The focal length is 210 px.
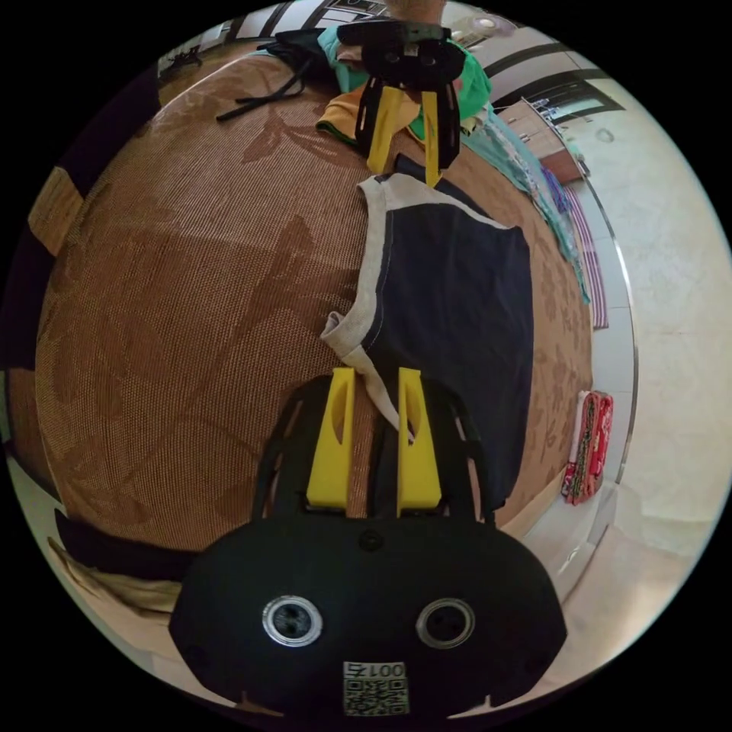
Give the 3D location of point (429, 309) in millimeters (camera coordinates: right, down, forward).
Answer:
(75, -78, 250)

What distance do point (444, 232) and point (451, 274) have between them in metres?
0.068

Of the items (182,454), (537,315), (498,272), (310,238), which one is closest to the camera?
(182,454)

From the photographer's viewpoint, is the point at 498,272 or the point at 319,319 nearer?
the point at 319,319

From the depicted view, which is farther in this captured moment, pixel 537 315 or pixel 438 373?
pixel 537 315

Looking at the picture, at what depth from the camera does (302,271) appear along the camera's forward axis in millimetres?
188

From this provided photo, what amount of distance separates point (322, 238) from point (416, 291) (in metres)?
0.122

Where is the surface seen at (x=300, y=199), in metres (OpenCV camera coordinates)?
(-0.074, -0.188, 0.181)

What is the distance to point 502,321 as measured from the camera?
1.057ft

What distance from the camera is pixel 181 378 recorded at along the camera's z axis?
5.51 inches

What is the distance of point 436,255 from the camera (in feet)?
0.837

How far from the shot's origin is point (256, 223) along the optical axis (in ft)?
0.535

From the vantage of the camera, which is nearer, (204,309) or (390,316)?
(204,309)

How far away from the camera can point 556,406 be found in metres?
0.538

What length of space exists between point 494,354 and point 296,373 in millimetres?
297

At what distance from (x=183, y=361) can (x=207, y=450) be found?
0.079 m

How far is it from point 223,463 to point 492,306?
1.359ft

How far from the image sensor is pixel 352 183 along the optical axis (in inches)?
8.18

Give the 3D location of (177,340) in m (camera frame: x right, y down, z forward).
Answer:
(-0.161, -0.027, 0.137)

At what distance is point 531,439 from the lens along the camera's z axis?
43.7 centimetres

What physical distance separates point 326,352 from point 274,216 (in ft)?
0.497

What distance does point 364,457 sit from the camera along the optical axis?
0.216m

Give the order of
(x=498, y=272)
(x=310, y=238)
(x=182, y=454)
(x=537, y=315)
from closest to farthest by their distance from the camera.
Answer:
1. (x=182, y=454)
2. (x=310, y=238)
3. (x=498, y=272)
4. (x=537, y=315)
